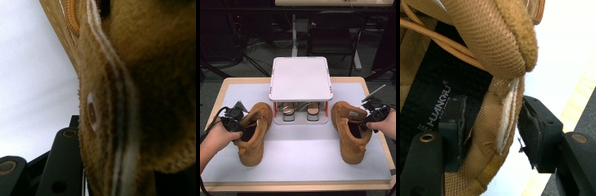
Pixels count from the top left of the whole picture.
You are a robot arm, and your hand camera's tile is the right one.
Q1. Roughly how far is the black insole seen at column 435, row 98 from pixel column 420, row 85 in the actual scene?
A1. 19 mm

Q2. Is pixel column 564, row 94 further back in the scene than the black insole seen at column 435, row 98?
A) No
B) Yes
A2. B

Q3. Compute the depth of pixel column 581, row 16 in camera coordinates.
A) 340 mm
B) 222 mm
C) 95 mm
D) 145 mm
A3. B

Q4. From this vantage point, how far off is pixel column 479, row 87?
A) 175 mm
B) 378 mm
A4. A

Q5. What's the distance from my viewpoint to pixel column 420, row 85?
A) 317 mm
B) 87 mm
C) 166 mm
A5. C

